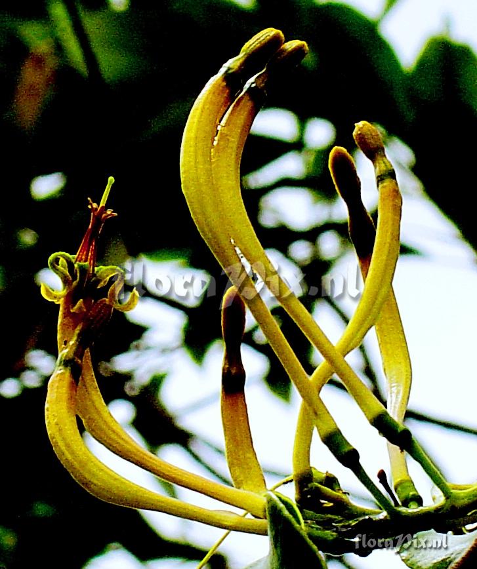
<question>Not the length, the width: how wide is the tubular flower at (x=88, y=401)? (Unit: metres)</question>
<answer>0.006 metres.</answer>
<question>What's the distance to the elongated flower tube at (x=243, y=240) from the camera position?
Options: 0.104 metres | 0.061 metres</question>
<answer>0.104 metres</answer>
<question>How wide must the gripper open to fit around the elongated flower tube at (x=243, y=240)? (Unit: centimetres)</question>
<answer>0.4 centimetres.</answer>
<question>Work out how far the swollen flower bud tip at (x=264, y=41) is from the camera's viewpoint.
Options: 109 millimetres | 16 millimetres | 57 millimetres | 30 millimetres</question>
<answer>109 millimetres</answer>
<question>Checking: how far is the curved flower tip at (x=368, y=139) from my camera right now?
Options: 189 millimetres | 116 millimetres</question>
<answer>116 millimetres</answer>
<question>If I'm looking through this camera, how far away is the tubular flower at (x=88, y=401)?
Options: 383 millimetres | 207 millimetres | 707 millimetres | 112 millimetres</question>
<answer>112 millimetres</answer>
